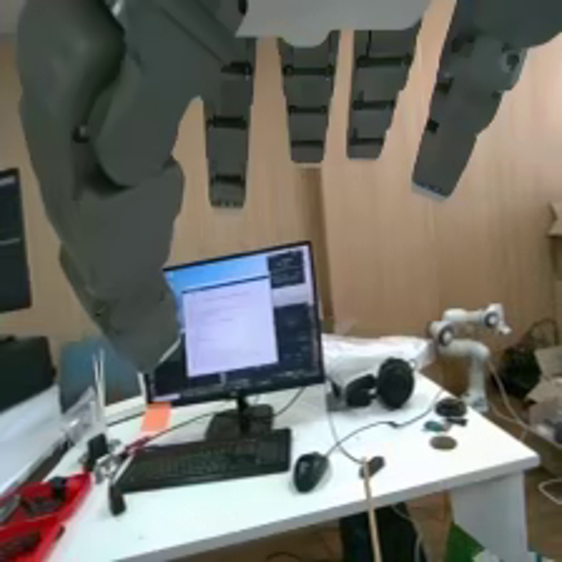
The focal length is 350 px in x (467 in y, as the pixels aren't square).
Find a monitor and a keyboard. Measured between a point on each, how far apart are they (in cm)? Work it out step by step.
Monitor: at (249, 322), depth ≈ 101.6 cm
Keyboard: at (267, 452), depth ≈ 84.8 cm
Difference in the image plane ≈ 23.6 cm
Depth difference = 101.6 - 84.8 = 16.8 cm
Distance = √(difference in the image plane² + depth difference²) = √(23.6² + 16.8²) = 29.0 cm
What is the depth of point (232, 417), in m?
1.051
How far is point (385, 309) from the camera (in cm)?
253.1
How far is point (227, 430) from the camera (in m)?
0.982
